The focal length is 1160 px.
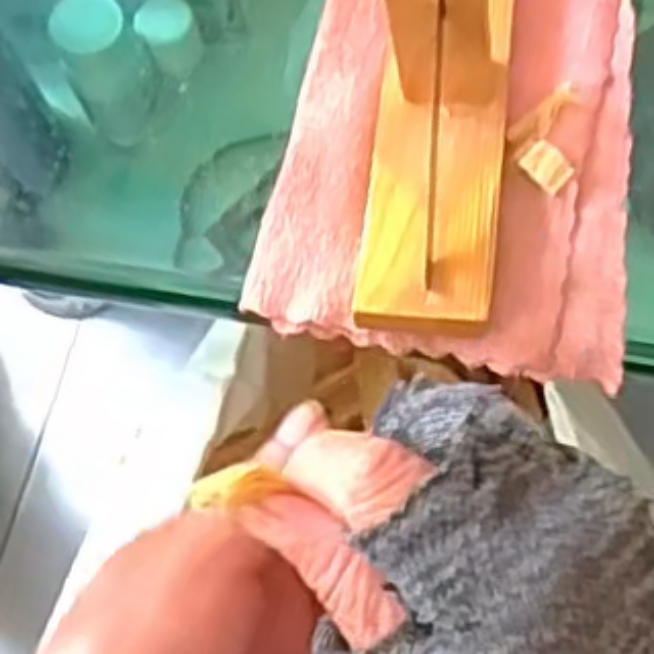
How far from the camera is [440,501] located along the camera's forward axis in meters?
0.248

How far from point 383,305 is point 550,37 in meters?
0.135

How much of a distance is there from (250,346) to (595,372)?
0.839 ft

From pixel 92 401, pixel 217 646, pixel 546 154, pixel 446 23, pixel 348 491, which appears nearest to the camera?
pixel 348 491

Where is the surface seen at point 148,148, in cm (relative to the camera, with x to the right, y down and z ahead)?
(-11.8, -11.8, 76.8)

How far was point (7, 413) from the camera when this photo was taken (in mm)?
909

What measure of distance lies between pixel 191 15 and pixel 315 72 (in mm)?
345

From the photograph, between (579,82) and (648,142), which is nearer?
(579,82)

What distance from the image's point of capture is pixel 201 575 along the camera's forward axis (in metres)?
0.297

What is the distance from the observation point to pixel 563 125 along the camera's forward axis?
1.368 ft

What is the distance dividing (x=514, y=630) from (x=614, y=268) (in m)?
0.191

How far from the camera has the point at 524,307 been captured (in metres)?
0.400

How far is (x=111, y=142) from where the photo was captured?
0.760 metres

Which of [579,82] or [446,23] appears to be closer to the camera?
[446,23]

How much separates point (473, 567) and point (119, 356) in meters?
0.712

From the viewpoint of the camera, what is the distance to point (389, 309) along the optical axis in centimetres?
38.8

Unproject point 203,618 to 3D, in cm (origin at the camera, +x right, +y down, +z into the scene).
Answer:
(-3.0, 7.2, 29.5)

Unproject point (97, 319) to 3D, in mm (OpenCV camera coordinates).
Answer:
(-181, -6, 933)

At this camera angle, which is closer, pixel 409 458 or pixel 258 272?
pixel 409 458

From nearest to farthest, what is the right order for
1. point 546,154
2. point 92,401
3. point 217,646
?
point 217,646
point 546,154
point 92,401

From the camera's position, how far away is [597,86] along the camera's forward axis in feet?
1.398

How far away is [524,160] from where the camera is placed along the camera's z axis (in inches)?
16.10
